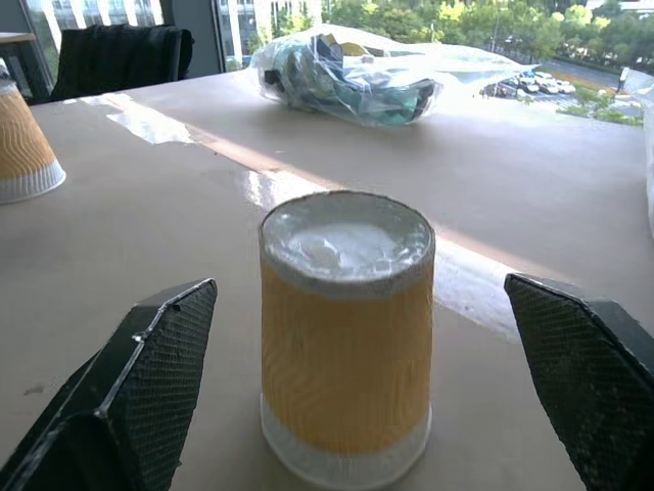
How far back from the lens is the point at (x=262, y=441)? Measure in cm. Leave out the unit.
15.2
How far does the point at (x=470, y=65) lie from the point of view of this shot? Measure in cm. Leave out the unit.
45.4
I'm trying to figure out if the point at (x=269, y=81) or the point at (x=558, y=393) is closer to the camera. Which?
point at (x=558, y=393)
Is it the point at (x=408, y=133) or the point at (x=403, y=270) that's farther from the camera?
point at (x=408, y=133)
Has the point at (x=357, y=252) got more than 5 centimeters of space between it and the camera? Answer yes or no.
yes
